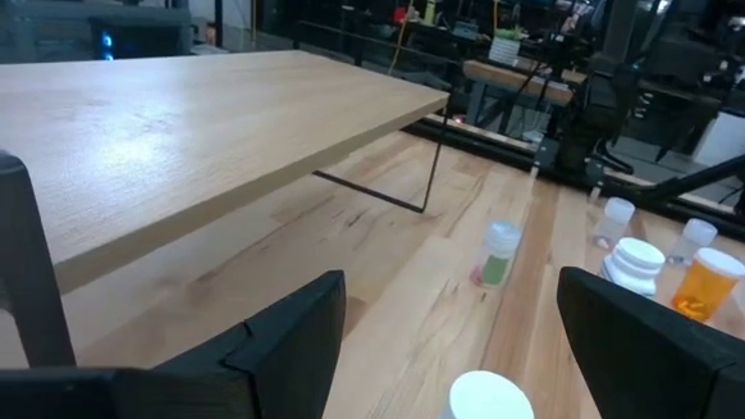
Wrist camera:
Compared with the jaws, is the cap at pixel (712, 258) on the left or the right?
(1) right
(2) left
(1) right
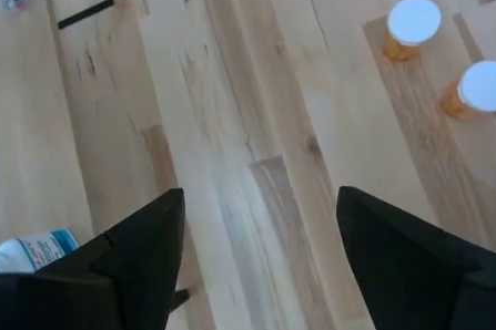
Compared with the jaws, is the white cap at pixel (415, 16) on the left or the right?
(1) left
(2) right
(2) right
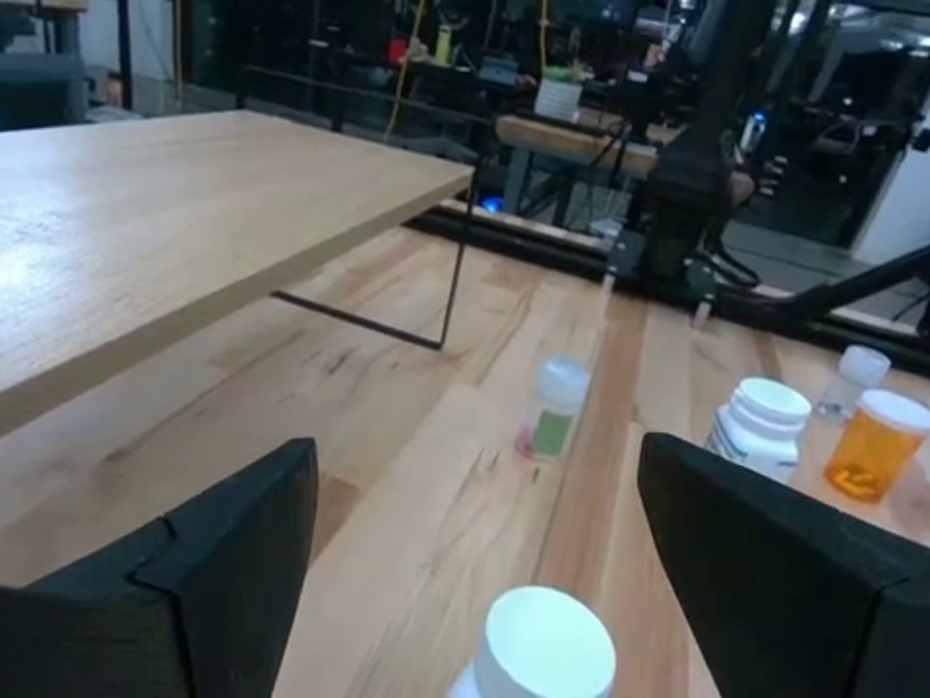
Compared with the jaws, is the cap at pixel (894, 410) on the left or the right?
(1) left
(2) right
(2) right
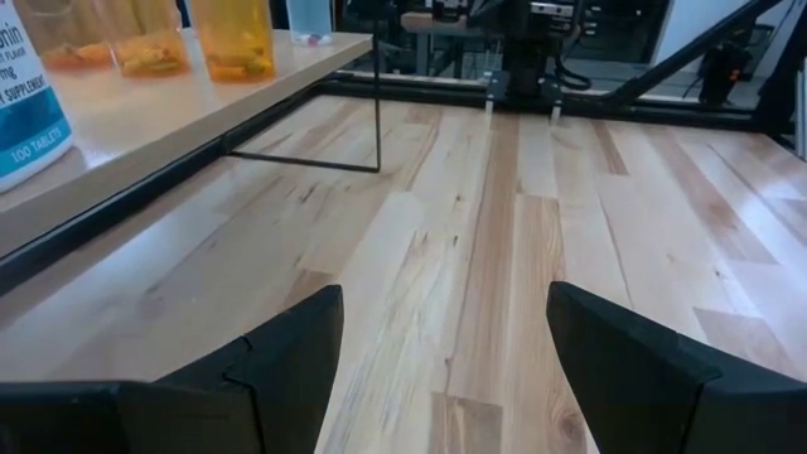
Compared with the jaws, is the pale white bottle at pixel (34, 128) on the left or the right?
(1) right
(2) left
(2) left
